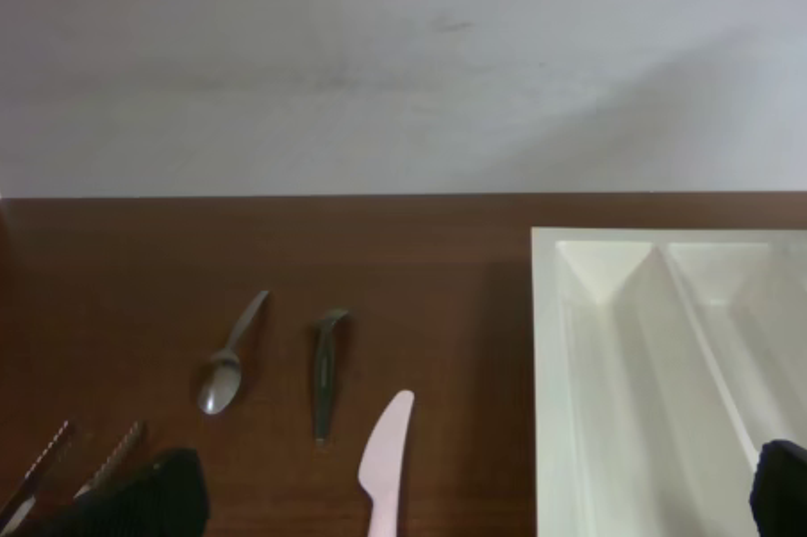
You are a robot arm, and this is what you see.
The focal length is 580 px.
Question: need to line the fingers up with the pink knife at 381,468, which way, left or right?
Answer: The pink knife at 381,468? left.

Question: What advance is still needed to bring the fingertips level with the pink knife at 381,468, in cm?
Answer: Roughly 15.7 centimeters.

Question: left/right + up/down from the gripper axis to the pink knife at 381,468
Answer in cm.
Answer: It's 5.4 centimeters left and 15.6 centimeters down in the gripper's frame.

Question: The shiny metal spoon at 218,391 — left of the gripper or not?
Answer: Yes.

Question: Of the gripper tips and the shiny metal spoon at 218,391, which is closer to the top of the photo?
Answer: The shiny metal spoon at 218,391 is nearer the top of the photo than the gripper tips.

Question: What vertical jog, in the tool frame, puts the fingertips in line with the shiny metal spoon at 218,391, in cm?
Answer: Shift 14.9 centimeters down.

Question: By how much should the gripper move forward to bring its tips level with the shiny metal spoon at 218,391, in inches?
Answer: 8.4 inches or so.

